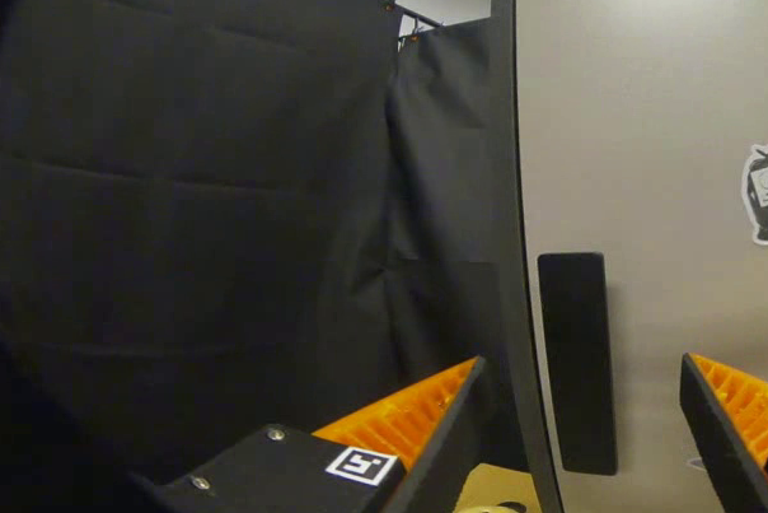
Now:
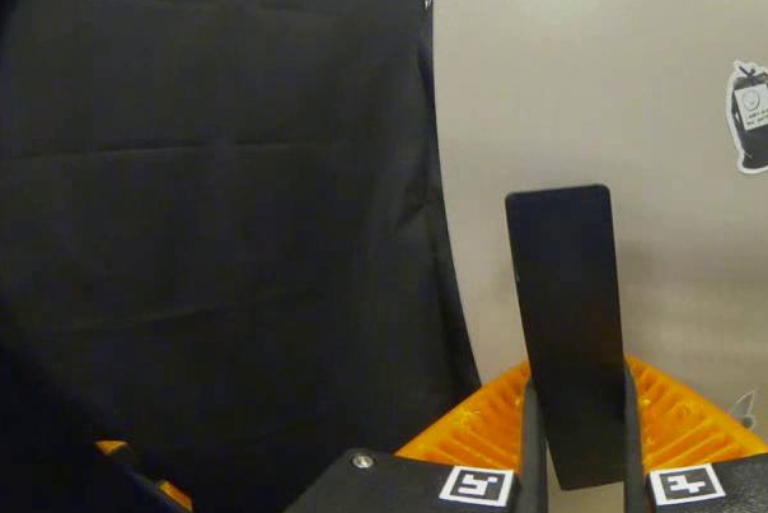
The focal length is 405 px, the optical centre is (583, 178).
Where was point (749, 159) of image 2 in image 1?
[765, 232]
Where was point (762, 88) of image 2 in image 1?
out of view
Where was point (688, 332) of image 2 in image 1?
hidden
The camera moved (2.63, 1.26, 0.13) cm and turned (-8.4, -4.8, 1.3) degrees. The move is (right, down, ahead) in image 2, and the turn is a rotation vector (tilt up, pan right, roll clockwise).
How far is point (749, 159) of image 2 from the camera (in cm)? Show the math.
Same point in image 1: (765, 232)
Lens distortion: too large to triangulate
Depth: about 15.5 cm
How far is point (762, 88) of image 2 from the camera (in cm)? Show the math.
Same point in image 1: out of view, so can't triangulate
Depth: about 15.3 cm
